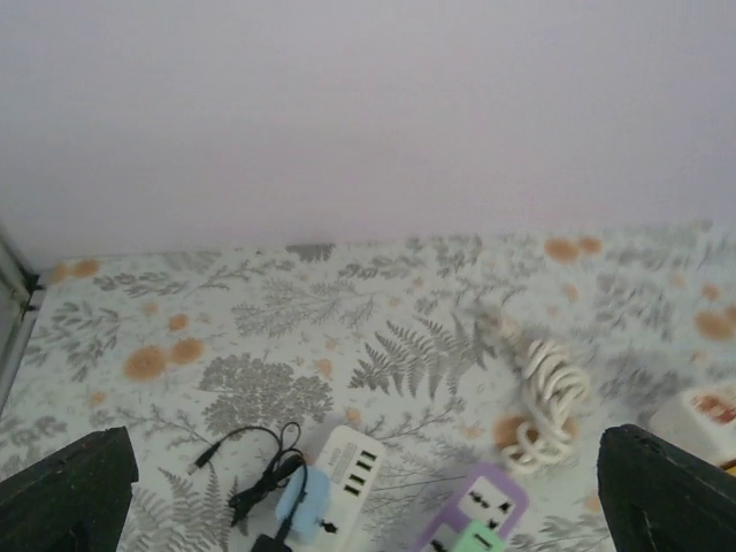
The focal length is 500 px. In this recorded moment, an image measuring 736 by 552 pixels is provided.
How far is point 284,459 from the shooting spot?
0.43 m

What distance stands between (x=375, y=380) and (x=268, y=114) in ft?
0.90

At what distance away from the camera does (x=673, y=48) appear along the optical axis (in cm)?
46.4

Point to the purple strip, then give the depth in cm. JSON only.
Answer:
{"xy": [478, 504], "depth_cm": 39.2}

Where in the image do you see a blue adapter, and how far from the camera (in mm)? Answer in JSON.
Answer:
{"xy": [308, 504], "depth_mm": 343}

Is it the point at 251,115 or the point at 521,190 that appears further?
the point at 521,190

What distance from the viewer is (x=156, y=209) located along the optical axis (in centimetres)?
53.3

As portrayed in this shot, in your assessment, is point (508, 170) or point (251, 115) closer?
point (251, 115)

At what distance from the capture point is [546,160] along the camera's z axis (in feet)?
1.81

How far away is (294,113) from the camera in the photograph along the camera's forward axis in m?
0.47

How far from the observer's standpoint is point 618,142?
1.785 ft

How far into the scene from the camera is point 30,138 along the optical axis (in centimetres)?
44.7

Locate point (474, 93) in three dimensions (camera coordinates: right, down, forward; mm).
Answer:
(101, -173, 475)

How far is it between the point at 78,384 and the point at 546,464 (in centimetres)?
44.2

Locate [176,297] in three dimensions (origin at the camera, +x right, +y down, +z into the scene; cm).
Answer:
(-21.2, 2.3, 54.3)

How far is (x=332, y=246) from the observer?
0.60 metres

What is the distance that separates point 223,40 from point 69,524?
0.41 m

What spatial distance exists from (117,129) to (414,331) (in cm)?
35.1

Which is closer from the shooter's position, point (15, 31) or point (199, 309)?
point (15, 31)

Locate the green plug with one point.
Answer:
[473, 538]
